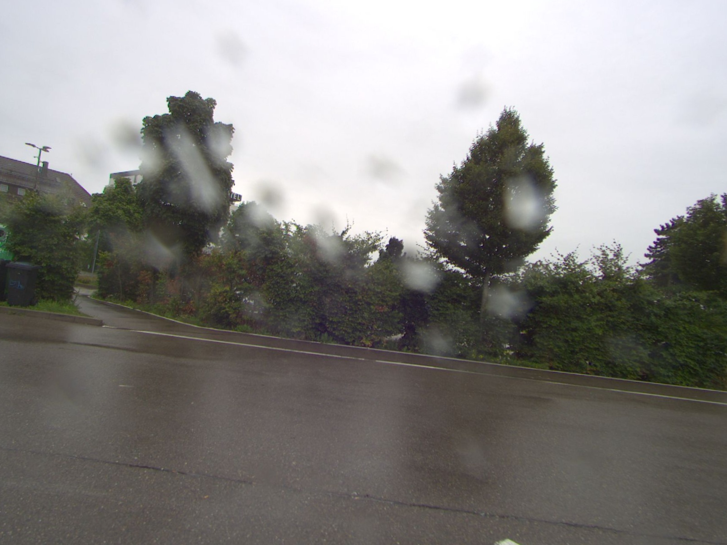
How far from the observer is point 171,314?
12429 millimetres

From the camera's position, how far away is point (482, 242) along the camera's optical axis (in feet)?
38.0

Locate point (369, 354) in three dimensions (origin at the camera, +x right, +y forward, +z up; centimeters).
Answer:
(14, 1090, -193)

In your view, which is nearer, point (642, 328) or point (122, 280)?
point (642, 328)

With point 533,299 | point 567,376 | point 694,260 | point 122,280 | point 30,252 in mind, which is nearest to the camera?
point 30,252

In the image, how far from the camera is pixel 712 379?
39.5ft

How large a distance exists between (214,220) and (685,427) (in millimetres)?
12841

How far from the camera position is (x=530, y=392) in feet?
26.2

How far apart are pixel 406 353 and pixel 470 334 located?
1789mm

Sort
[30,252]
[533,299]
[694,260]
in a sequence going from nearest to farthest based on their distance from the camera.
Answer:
1. [30,252]
2. [533,299]
3. [694,260]

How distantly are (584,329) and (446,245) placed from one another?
161 inches

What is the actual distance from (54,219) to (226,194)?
519 centimetres

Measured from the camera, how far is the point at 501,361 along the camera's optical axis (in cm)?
1174

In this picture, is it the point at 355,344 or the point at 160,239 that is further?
the point at 160,239

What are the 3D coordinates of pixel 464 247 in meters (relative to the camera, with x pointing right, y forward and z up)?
(2.71, 12.32, 0.65)

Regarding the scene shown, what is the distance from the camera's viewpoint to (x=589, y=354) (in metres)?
11.8

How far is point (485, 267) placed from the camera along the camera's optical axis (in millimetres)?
12111

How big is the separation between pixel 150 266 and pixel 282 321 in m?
6.10

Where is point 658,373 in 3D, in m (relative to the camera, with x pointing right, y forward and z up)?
(7.63, 12.00, -2.54)

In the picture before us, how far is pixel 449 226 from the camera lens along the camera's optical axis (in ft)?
40.5

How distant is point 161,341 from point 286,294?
11.8ft

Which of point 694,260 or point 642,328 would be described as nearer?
point 642,328

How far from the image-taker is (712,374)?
12.0 metres
